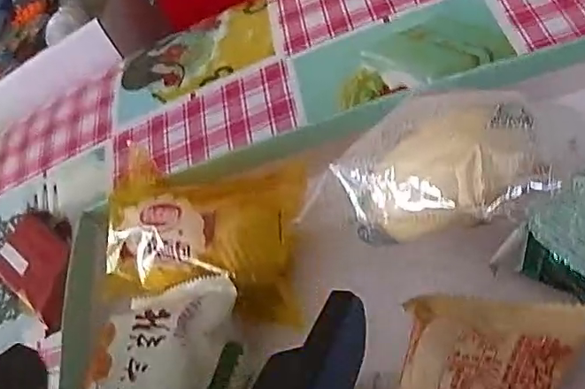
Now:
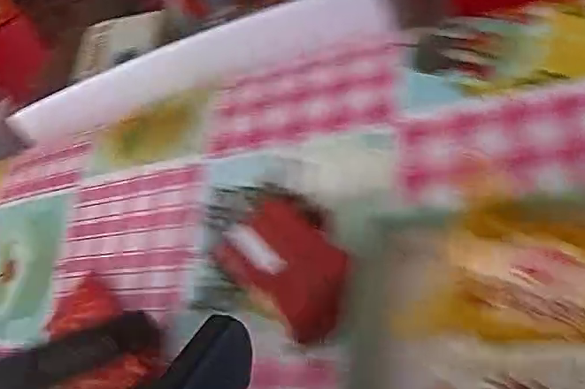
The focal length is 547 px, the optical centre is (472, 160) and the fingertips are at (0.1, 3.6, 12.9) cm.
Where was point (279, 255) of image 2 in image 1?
[27, 261]
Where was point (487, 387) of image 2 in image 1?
[137, 322]
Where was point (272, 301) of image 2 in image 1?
[27, 300]
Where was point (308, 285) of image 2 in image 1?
[50, 281]
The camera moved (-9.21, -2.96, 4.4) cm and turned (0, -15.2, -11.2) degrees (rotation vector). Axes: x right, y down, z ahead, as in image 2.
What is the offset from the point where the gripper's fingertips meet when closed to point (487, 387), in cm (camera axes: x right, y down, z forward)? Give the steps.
Same point in image 1: (137, 322)
Lens distortion: too large to triangulate
Depth by eye: about 15.4 cm
Right of the camera: about 0.4 cm
Down from the camera: about 6.8 cm
Offset = (right, down, depth) - fingertips = (0.4, 6.8, 15.4) - (0.1, 3.6, 12.9) = (0.3, 3.2, 2.5) cm
Between the fingers? no
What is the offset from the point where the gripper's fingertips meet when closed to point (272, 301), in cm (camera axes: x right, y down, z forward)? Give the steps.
Same point in image 1: (27, 300)
Lens distortion: large, but it mostly cancels out here
Without the rotation = (27, 300) rotated by (0, 15.2, 11.2) degrees = (214, 216)
Parallax in y = 216 - 301 = -85 px
Pixels from centre = 216 - 160 = 56 px
Depth = (focal length * move down - pixels from centre * move ahead) / parallax = (547 * (-2.96) - 56 * 4.4) / (-85) = (-1619.12 - 246.4) / (-85) = -1865.52 / (-85) = 21.9 cm
Right of the camera: about -8.7 cm
Down from the camera: about 6.1 cm
Offset = (right, down, depth) - fingertips = (-8.7, 6.1, 21.9) - (0.1, 3.6, 12.9) = (-8.8, 2.5, 9.0) cm
Between the fingers? no
